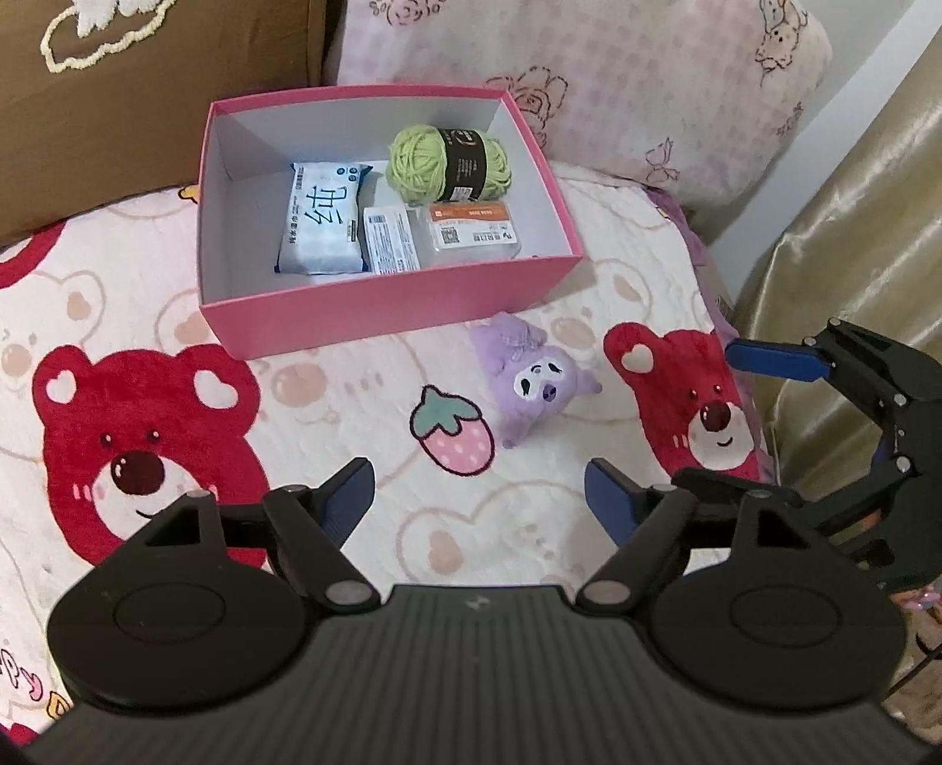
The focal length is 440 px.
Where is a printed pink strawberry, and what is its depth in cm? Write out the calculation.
Pixel: (453, 432)
Edge pixels: (411, 414), (494, 453)
Span in pixels = √((494 - 411)² + (453 - 414)²) = 92 px
Actual span ≈ 7.8 cm
Distance = focal length · actual span / span in pixels = 440 · 7.8 / 92 = 37.3 cm
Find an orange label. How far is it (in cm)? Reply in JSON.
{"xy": [471, 233], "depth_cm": 39.8}
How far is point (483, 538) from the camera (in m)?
0.34
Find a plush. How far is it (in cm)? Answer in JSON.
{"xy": [533, 379], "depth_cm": 36.7}
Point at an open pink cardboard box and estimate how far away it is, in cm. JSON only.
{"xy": [377, 311], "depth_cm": 32.5}
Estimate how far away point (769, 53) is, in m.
0.34
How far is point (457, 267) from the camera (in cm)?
29.4
